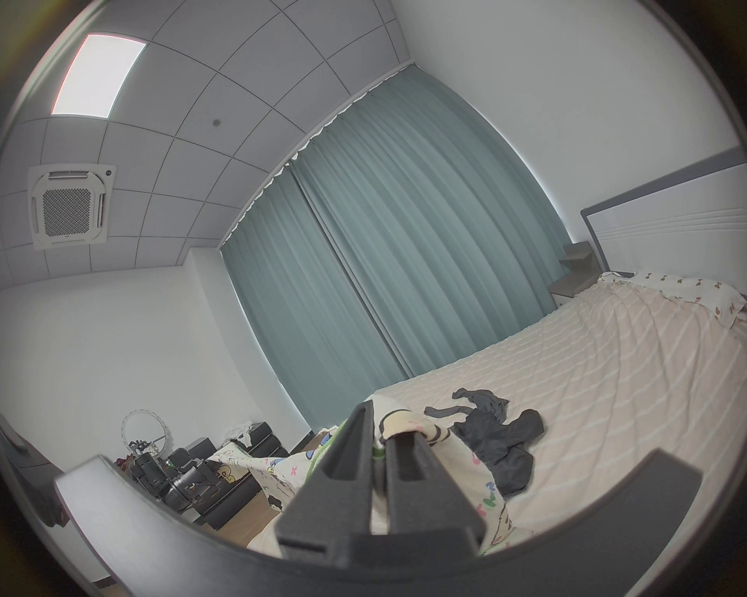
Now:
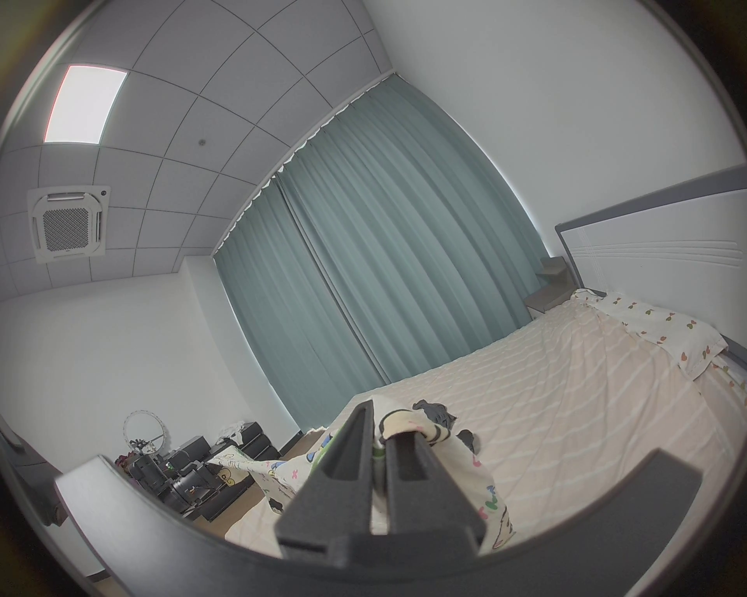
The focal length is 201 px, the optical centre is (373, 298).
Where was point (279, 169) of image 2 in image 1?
[293, 157]
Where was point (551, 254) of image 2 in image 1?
[574, 240]
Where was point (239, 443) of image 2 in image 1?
[248, 445]
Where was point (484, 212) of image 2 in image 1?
[508, 199]
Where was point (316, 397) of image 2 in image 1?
[330, 395]
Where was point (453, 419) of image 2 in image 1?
[506, 402]
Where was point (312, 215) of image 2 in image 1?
[330, 201]
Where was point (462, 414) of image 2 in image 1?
[514, 397]
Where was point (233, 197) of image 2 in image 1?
[244, 185]
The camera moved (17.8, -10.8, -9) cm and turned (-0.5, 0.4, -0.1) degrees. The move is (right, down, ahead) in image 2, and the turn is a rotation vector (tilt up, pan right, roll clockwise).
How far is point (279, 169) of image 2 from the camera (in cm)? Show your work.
Match in image 1: (293, 157)
Lens distortion: too large to triangulate
Depth ~ 190.9 cm
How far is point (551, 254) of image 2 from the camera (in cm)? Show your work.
Match in image 1: (574, 240)
Lens distortion: too large to triangulate
Depth ~ 117.6 cm
